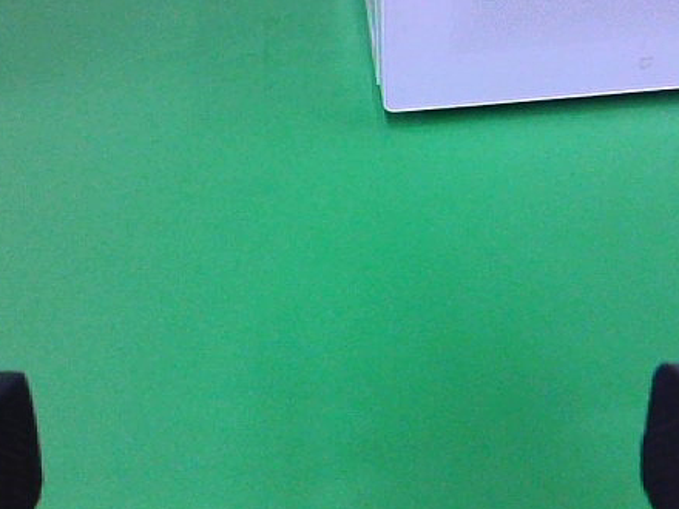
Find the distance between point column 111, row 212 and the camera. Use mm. 517 millimeters
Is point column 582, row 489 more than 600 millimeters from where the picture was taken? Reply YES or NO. NO
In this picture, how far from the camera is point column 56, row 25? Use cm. 67.7 centimeters
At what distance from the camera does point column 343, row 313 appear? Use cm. 44.6 centimeters
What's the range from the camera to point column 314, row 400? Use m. 0.410 meters
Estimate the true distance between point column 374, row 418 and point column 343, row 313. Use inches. 2.8 inches
